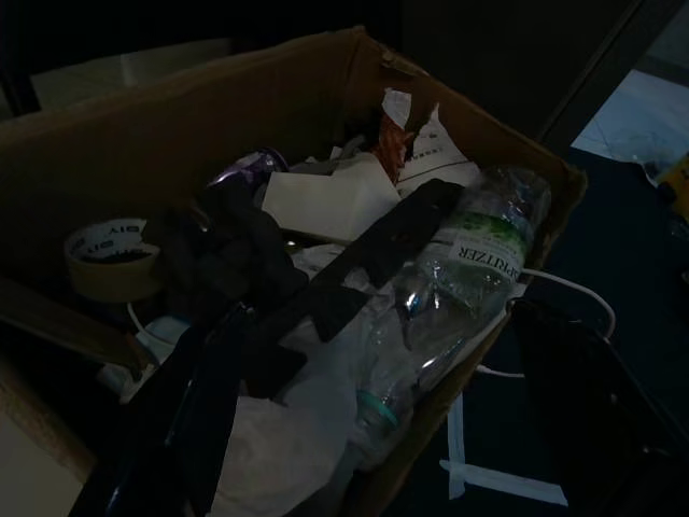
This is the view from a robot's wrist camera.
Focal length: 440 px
Input: Not the pixel distance, the real one: how far is the green label located at (482, 238) from point (125, 305) (inches)?
Output: around 10.4 inches
Input: Give the depth of the green label located at (482, 238) relative to the camera. [inches]
Output: around 11.4 inches
Input: What distance is point (278, 391) from the camera at (inches)?
Output: around 8.6 inches
Input: Depth reading at the dark crumpled scrap located at (227, 253) (inches)?
Output: around 10.2 inches
Input: Is point (295, 184) nearer to the camera than point (294, 52), or the other way round?
Output: point (295, 184)
